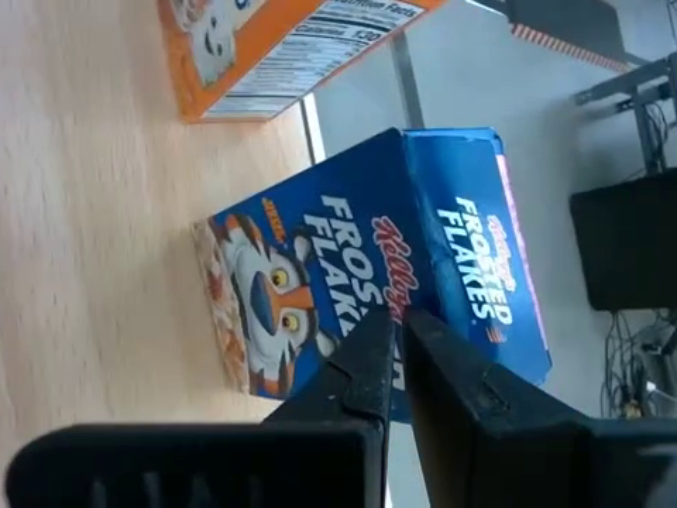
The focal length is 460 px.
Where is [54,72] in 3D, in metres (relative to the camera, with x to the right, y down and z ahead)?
(-0.104, -0.066, 0.173)

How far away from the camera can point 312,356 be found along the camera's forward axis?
143 mm

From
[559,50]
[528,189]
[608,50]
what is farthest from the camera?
[608,50]

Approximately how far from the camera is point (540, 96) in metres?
2.101

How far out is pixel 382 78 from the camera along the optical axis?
1.485m

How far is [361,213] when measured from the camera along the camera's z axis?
0.383ft

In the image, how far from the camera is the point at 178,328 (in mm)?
188

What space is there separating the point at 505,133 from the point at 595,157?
825mm

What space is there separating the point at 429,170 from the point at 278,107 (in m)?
0.118

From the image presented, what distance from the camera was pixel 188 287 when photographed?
0.630 feet

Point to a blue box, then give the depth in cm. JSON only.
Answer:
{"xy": [380, 268], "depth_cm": 11.5}

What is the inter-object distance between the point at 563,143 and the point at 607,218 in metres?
0.433

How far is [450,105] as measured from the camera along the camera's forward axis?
5.526 ft

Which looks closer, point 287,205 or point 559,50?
point 287,205

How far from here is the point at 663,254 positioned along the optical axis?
6.021ft

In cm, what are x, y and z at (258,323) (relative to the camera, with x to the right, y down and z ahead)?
(-2.8, 2.5, 16.5)

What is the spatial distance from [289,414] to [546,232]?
2.124 meters

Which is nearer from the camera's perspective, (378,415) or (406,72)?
(378,415)
